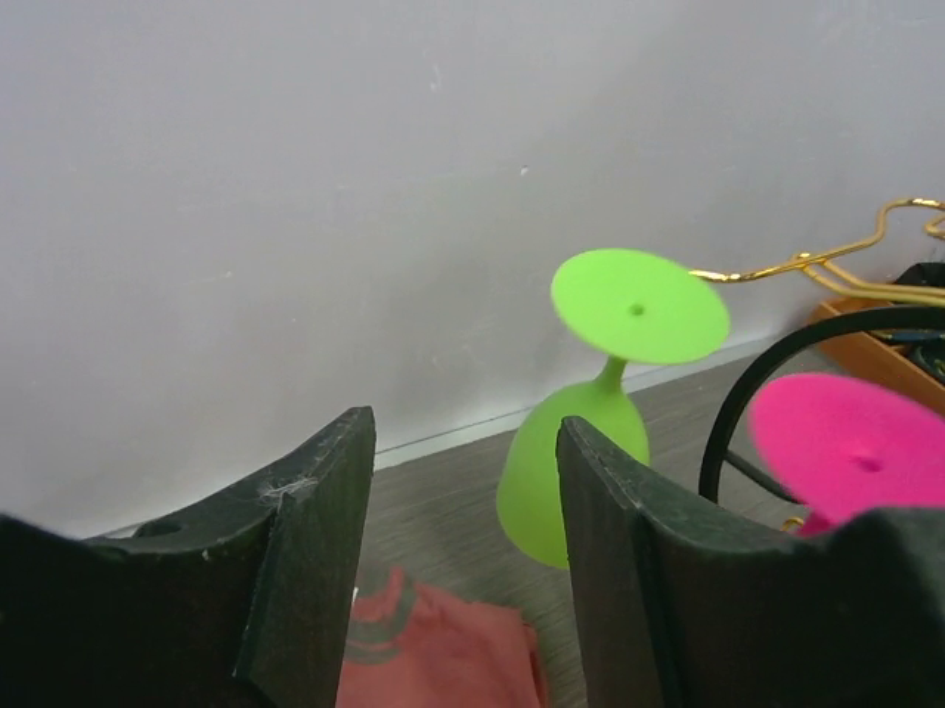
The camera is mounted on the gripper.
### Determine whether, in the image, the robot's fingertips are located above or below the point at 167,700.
In the image, the robot's fingertips are above the point at 167,700.

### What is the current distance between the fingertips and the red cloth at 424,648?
26cm from the fingertips.

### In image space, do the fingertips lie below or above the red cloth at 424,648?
The fingertips appear above the red cloth at 424,648 in the frame.

